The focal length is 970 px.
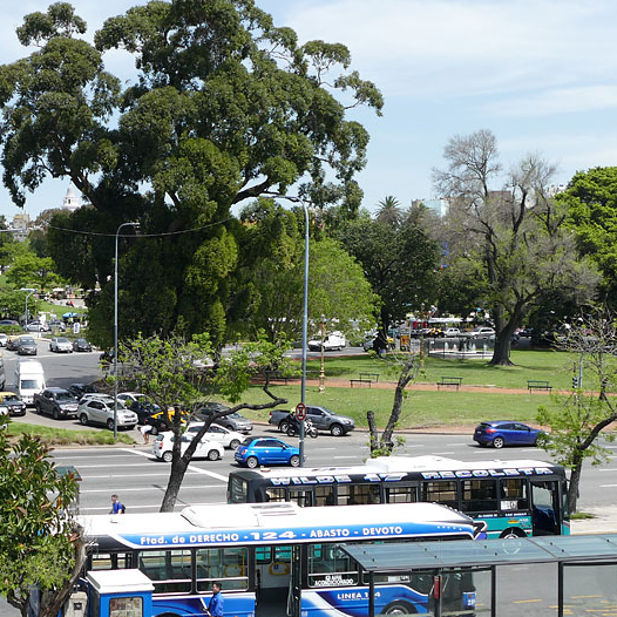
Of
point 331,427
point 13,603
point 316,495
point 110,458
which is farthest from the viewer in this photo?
point 331,427

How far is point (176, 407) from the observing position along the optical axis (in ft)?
92.9

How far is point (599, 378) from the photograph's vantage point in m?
33.7

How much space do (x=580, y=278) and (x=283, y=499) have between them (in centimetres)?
5950

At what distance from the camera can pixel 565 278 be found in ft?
259

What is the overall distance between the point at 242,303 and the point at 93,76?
16942 mm

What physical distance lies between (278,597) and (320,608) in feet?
3.20

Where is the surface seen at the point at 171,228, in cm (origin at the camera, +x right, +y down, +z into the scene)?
(-857, -504, 6045)

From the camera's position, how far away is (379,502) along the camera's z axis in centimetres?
2546

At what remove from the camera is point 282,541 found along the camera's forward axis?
19.9m

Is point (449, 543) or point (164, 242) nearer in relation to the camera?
point (449, 543)

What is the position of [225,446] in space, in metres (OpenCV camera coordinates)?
(-3.95, 6.57, 46.02)

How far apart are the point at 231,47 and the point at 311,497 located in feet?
139

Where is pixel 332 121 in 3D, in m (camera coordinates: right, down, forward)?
(1.59, -12.39, 64.10)

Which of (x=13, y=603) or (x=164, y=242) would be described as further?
(x=164, y=242)

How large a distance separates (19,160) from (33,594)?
147ft

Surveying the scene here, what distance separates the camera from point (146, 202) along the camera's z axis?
6244 cm

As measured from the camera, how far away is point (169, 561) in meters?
19.2

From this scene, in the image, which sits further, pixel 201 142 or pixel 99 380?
pixel 99 380

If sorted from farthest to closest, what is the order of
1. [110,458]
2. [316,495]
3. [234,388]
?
[110,458]
[234,388]
[316,495]

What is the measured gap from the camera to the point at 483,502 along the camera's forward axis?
87.7ft

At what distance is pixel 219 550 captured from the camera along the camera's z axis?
19.4m

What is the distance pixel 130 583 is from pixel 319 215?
176ft
